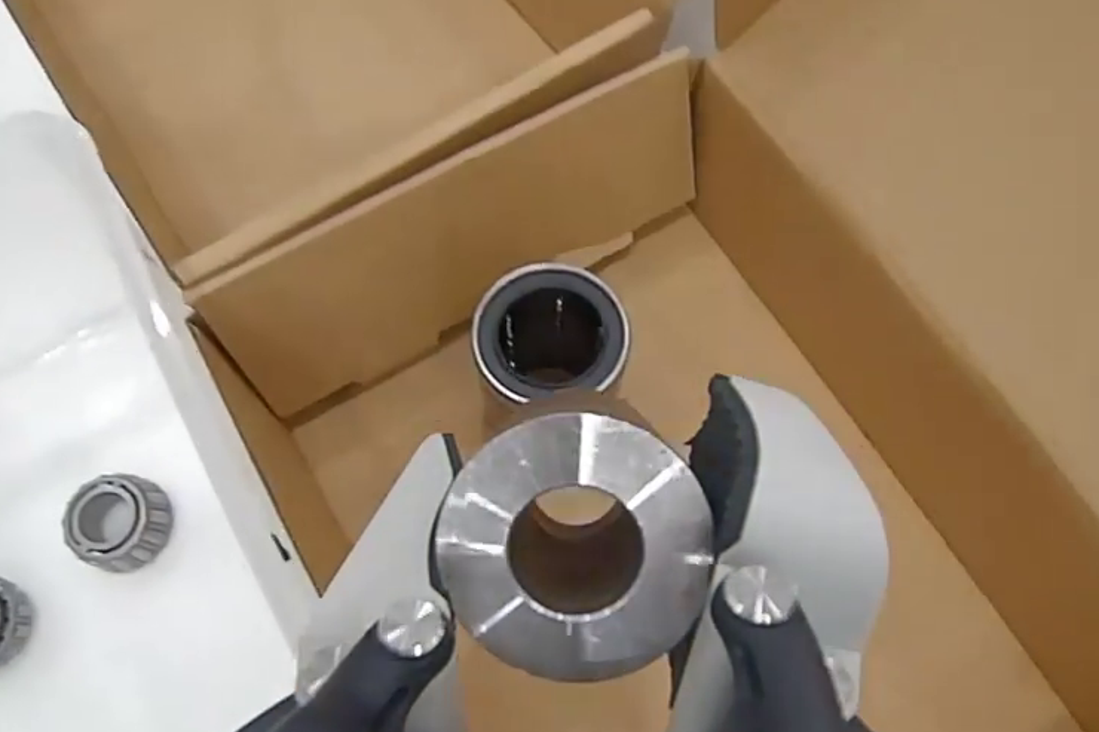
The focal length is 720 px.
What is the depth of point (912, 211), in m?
0.222
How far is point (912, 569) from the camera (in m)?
0.266
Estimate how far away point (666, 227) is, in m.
0.310
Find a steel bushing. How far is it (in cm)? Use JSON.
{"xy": [119, 520], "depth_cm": 27.7}
